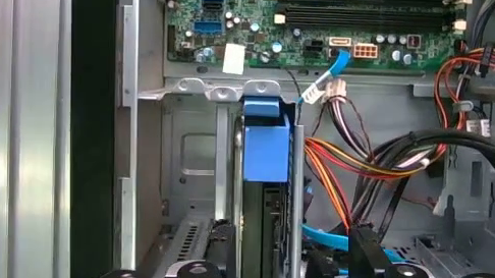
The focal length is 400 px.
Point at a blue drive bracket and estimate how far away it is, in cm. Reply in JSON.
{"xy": [266, 159], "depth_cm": 19.2}
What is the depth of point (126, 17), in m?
0.178
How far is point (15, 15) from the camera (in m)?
0.344
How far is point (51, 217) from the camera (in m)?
0.350
